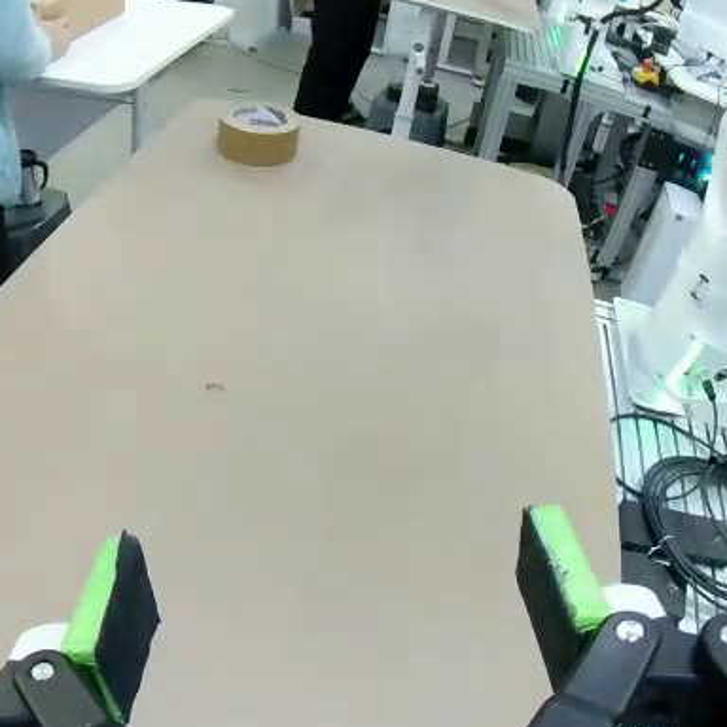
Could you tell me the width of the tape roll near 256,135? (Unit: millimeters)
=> Just about 102 mm.
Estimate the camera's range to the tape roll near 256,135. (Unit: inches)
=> 33 in or so.
